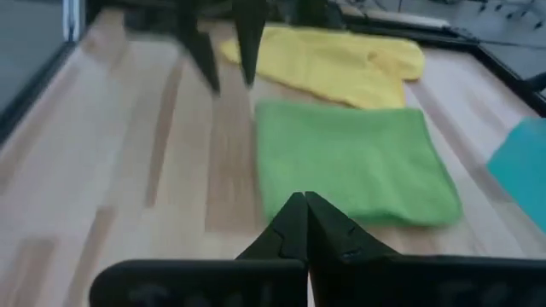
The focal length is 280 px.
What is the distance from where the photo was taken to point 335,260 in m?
0.064

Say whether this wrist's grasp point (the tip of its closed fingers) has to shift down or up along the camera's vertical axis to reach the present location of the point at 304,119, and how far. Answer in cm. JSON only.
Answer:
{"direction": "up", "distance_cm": 6.2}

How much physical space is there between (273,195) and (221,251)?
0.229 feet

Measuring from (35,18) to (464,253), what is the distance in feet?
1.984

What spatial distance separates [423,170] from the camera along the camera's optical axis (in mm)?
306

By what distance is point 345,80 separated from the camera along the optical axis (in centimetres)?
41.4

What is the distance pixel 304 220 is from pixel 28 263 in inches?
8.57

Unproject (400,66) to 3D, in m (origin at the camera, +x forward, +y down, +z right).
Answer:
(0.457, -0.146, 0.210)

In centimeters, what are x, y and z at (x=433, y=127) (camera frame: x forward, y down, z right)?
(38.3, -3.8, 22.2)

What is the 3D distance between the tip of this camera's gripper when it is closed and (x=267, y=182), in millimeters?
162

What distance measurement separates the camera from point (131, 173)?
9.90 inches

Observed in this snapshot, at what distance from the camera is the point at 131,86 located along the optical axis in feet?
1.085

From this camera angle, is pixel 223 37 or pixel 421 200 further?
pixel 223 37

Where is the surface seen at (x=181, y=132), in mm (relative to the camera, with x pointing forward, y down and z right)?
(295, -24, -99)

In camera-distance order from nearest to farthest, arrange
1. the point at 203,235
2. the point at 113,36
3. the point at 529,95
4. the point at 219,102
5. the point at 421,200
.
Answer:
the point at 203,235 → the point at 421,200 → the point at 219,102 → the point at 113,36 → the point at 529,95

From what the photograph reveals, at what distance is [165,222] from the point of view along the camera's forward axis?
227 mm

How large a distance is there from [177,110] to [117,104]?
65mm

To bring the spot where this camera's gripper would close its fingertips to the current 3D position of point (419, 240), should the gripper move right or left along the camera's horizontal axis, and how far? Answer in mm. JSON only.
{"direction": "right", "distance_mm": 125}

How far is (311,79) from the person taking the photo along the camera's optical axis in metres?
0.401

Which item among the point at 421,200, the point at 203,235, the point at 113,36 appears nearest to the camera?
the point at 203,235

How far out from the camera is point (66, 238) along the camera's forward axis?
0.205 meters

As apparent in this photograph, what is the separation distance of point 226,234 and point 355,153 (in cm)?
17.2

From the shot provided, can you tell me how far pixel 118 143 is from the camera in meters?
0.271

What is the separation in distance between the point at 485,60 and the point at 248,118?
537 millimetres

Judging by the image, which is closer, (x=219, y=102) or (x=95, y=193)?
(x=95, y=193)

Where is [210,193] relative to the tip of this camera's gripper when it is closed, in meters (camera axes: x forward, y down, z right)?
(0.144, 0.016, -0.069)

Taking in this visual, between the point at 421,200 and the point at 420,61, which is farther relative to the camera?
the point at 420,61
